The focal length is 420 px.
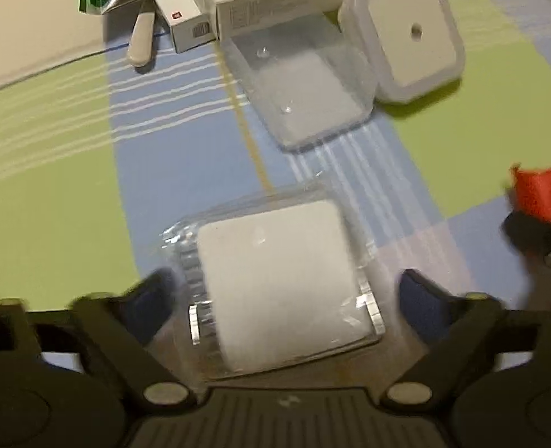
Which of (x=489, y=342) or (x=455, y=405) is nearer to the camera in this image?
(x=455, y=405)

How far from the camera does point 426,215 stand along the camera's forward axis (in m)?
0.195

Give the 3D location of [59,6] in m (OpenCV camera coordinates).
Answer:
(-0.166, -0.158, 0.250)

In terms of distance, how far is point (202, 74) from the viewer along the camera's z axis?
0.226 m

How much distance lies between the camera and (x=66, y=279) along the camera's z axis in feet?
0.590

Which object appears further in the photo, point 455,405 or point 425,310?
point 425,310

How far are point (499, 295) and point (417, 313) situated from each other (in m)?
0.085

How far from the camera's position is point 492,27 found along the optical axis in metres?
0.250

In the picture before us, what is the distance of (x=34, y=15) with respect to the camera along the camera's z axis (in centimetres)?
24.7

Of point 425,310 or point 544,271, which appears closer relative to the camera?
point 425,310

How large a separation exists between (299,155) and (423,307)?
11.2cm

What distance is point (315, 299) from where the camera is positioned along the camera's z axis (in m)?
0.131

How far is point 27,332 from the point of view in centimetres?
7.9

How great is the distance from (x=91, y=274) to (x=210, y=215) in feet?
0.210

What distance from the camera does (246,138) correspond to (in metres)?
0.210

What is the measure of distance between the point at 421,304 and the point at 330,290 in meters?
0.029

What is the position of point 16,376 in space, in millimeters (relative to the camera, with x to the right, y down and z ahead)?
(-46, 29, 60)
